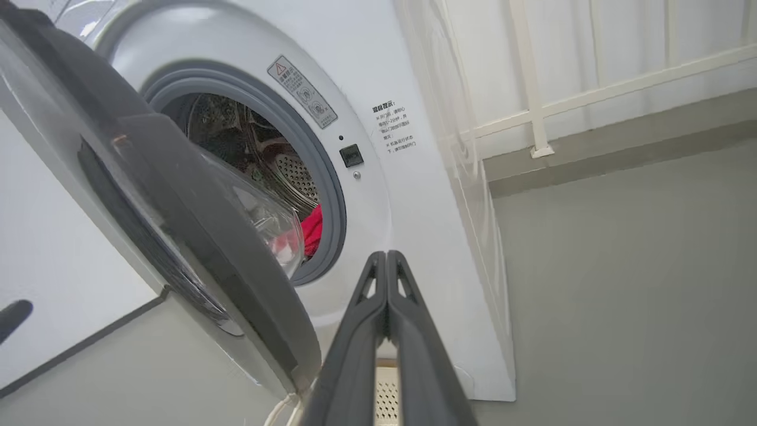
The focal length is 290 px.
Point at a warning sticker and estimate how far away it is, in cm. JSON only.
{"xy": [282, 70], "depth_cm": 29.3}
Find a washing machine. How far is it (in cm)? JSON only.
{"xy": [300, 113], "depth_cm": 31.4}
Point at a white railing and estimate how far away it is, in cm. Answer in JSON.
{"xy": [679, 70], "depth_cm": 83.1}
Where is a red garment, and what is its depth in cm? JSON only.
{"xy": [311, 228], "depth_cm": 47.5}
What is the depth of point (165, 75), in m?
0.334
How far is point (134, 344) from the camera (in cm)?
127.7
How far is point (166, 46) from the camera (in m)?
0.313
